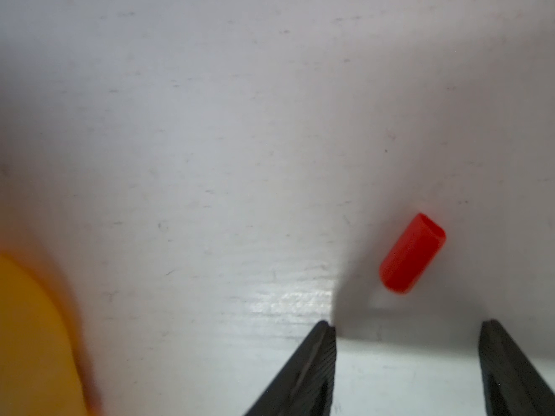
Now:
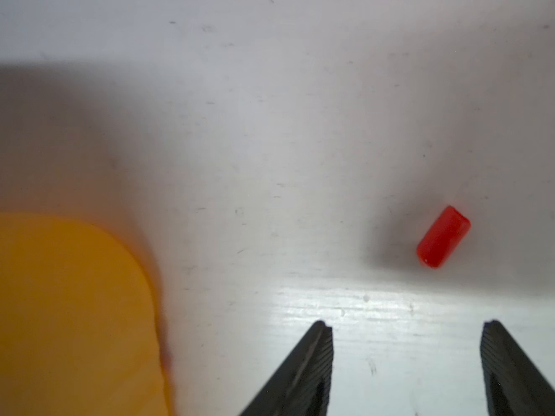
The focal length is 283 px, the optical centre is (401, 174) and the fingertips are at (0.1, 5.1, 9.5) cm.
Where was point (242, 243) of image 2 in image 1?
[170, 262]
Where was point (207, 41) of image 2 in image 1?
[103, 12]
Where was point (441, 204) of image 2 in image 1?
[410, 211]
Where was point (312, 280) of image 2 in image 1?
[258, 305]
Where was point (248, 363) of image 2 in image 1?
[190, 402]
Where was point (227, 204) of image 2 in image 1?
[147, 217]
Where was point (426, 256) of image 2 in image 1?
[391, 278]
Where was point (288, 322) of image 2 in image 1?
[234, 354]
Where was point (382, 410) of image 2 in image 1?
out of view
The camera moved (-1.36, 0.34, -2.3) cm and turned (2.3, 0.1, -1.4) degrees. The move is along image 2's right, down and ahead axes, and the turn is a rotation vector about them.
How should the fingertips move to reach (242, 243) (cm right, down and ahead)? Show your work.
Match in image 1: (170, 262)
Lens distortion: small
Corrected for the turn = (170, 262) rotated by (-2.3, -0.1, 1.4) degrees = (164, 269)
Disparity in x = 164 - 242 = -78 px
Pixels from centre = 164 - 401 = -237 px
Depth = (focal length · move right - pixels from centre · move ahead) / disparity = (283 · (-1.36) - (-237) · (-2.3)) / (-78) = (-384.88 - 545.1) / (-78) = -929.98 / (-78) = 11.9 cm
Right of the camera ≈ -6.7 cm
Down from the camera ≈ 2.7 cm
From the fingertips = (right, down, depth) - fingertips = (-6.7, 2.7, 11.9) - (0.1, 5.1, 9.5) = (-6.8, -2.4, 2.4) cm
Between the fingers? no
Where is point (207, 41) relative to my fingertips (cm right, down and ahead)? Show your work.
Match in image 1: (103, 12)
Lens distortion: small
Corrected for the turn = (103, 12) rotated by (-2.3, -0.1, 1.4) degrees = (112, 19)
Disparity in x = 112 - 207 = -95 px
Pixels from centre = 112 - 401 = -289 px
Depth = (focal length · move right - pixels from centre · move ahead) / disparity = (283 · (-1.36) - (-289) · (-2.3)) / (-95) = (-384.88 - 664.7) / (-95) = -1049.58 / (-95) = 11.0 cm
Right of the camera ≈ -7.6 cm
Down from the camera ≈ -4.9 cm
From the fingertips = (right, down, depth) - fingertips = (-7.6, -4.9, 11.0) - (0.1, 5.1, 9.5) = (-7.7, -10.0, 1.5) cm
Between the fingers? no
